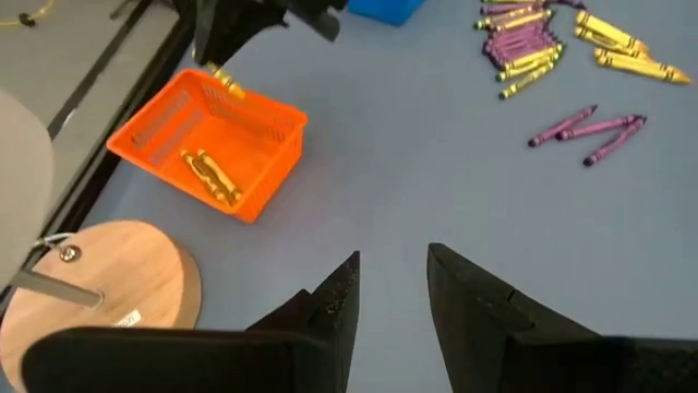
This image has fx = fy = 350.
How far into the scene is the spot at x=314, y=274, counting from the camera?
Answer: I'd say 30.5 centimetres.
How far into the scene is the spot at x=580, y=137, counting from the camera?
Answer: I'd say 35.7 centimetres.
How far into the scene is the spot at x=542, y=23, counting from the camera?
Answer: I'd say 43.4 centimetres.
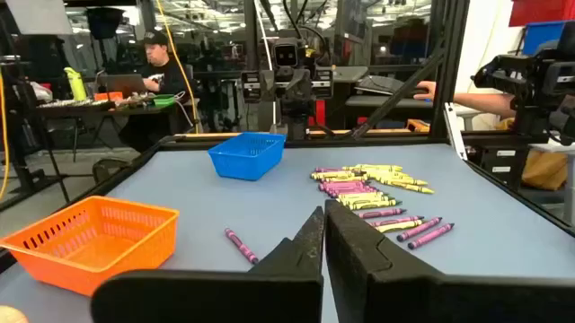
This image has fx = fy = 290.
How far into the scene is the spot at x=189, y=255, counting from the camera?
Answer: I'd say 36.5 centimetres.
How far into the scene is the spot at x=85, y=133, counting from the camera?
Answer: I'd say 339.9 centimetres.
How far into the scene is the spot at x=338, y=160, counting from the camera?
Answer: I'd say 66.5 centimetres.
